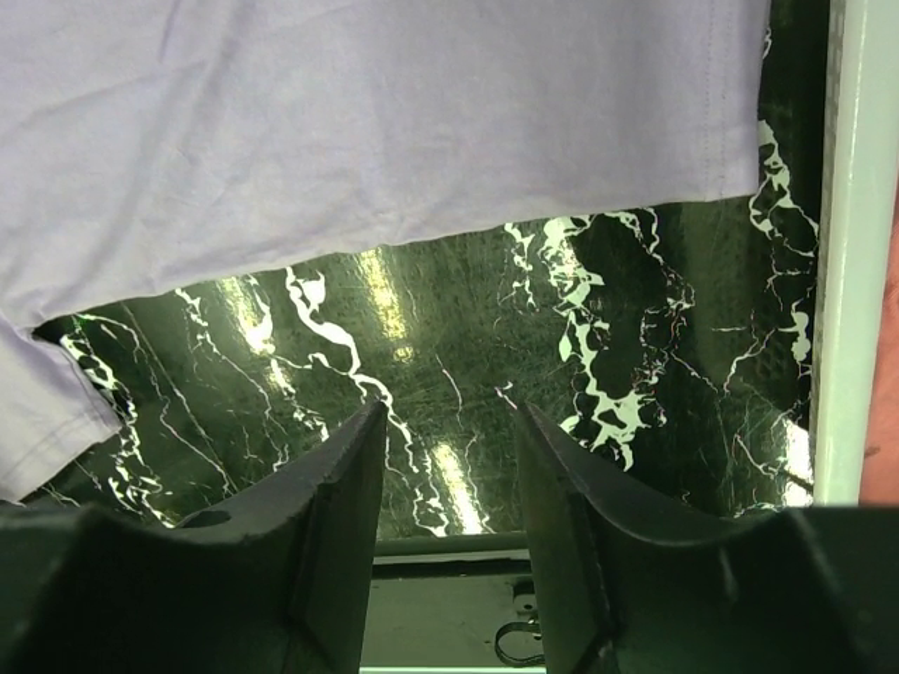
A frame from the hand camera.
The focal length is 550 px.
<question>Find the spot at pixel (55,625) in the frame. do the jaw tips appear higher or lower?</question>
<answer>higher</answer>
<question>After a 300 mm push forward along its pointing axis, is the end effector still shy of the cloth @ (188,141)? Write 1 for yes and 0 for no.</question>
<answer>0</answer>
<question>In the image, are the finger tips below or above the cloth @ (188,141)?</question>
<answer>below</answer>
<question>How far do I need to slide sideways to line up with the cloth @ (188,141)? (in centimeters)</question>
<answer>left 12.5</answer>
